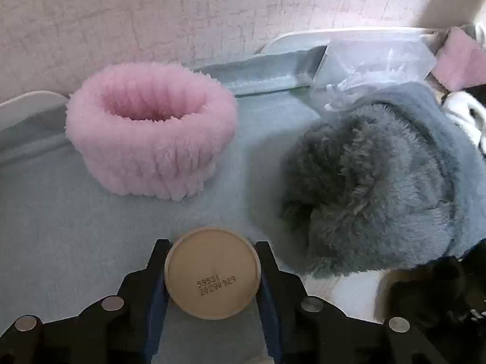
Camera distance of the small round tan jar at (211, 273) (cm)? 9.2 cm
Camera distance of the light blue cloth at (60, 217) (cm)? 11.2 cm
How far is the light blue cloth at (60, 217) away from the small round tan jar at (211, 273) (cm)? 6.8 cm
Am I right that the small round tan jar at (211, 273) is wider than 1 cm? Answer yes or no. Yes
